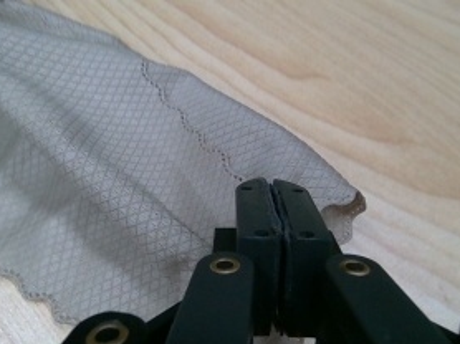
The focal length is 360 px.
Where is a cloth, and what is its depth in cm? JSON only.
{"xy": [55, 166], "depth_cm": 11.6}
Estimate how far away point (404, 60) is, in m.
0.181
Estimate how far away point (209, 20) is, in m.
0.184
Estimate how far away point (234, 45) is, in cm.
17.7
